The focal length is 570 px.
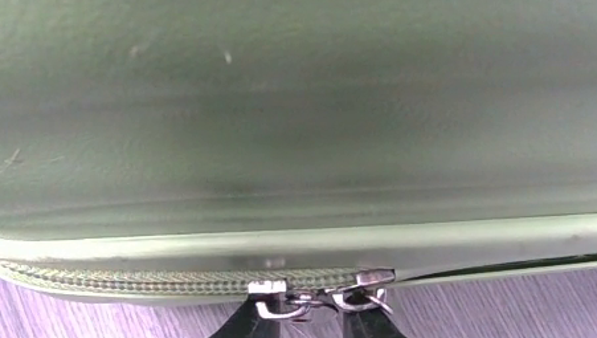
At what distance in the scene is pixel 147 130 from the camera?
6.6 centimetres

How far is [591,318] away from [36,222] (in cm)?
23.0

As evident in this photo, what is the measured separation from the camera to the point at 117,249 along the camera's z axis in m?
0.098

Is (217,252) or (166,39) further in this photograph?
(217,252)

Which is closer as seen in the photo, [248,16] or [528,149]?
[248,16]

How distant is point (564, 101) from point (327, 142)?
0.087 feet

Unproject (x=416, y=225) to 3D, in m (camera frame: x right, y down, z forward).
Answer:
(0.020, 0.010, 0.096)

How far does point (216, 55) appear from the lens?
55 millimetres

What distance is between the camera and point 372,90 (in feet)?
0.195

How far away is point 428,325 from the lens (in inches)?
9.30

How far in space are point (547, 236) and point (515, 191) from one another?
1.7 centimetres

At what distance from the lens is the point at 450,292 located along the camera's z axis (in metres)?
0.240

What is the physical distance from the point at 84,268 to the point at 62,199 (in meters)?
0.026

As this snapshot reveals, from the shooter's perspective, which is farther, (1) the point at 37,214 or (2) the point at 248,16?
(1) the point at 37,214

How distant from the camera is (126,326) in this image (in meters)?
0.237

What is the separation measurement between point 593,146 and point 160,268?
0.074 meters

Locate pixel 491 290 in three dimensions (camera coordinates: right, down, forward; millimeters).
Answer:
(84, 53, 241)

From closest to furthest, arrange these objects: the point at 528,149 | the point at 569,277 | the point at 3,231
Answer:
the point at 528,149, the point at 3,231, the point at 569,277

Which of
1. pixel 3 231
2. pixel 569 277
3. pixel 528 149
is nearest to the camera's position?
pixel 528 149

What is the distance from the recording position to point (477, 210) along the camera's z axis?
0.090 m

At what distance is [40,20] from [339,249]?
0.206 feet

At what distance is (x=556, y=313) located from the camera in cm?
23.8

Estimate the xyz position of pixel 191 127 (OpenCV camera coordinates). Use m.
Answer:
(-0.012, -0.004, 0.066)
